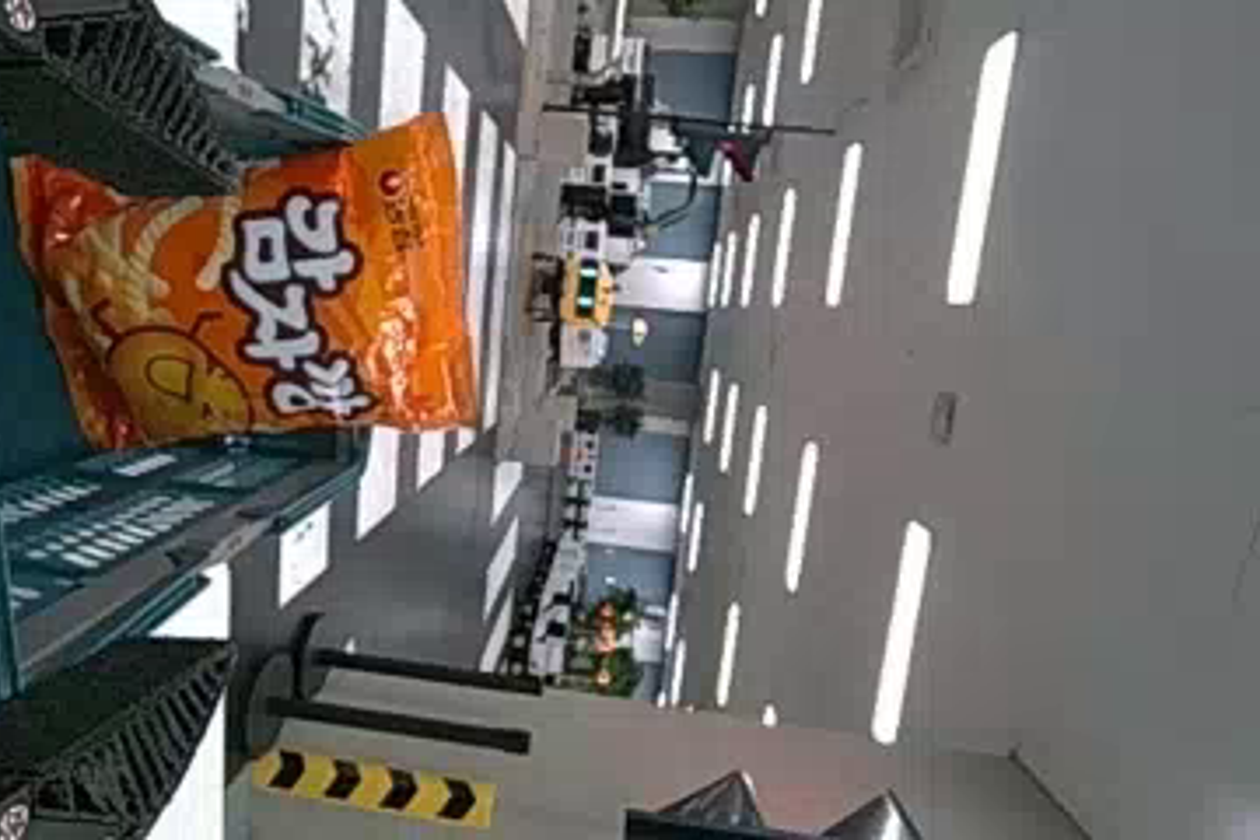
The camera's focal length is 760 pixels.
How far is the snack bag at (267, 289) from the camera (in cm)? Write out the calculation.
Physical size ≈ 21.6 cm
Edges: (48, 312), (458, 270)
Size in pixels = √((458 - 48)² + (312 - 270)²) = 412 px
Distance from the camera = focal length · physical size / size in pixels = 760 · 21.6 / 412 = 39.8 cm
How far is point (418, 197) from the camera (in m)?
0.380
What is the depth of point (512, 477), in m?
7.747
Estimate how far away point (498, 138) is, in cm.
530.5
